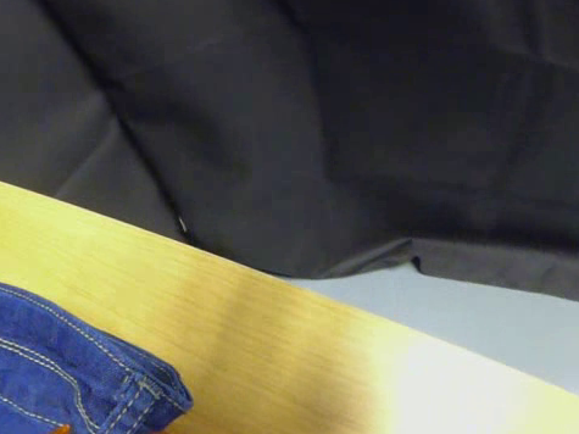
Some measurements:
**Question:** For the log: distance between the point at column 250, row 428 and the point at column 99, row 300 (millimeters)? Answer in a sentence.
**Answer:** Going straight from the point at column 250, row 428 to the point at column 99, row 300 covers 104mm.

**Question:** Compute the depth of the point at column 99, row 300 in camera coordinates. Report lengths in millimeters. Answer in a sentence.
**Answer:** The camera's distance to the point at column 99, row 300 comes out to 174mm.

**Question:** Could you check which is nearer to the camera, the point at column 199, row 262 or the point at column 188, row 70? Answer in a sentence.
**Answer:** Between the point at column 199, row 262 and the point at column 188, row 70, the one closer to the camera is the point at column 199, row 262.

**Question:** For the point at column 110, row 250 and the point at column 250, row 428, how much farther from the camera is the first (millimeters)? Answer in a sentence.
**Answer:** The point at column 110, row 250 sits deeper in the scene than the point at column 250, row 428, by 48mm.

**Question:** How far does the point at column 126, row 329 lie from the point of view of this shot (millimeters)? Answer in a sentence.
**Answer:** Relative to the camera, the point at column 126, row 329 sits at a depth of 165mm.

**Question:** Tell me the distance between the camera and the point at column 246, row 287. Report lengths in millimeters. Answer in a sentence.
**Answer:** The point at column 246, row 287 lies at roughly 180mm from the camera.

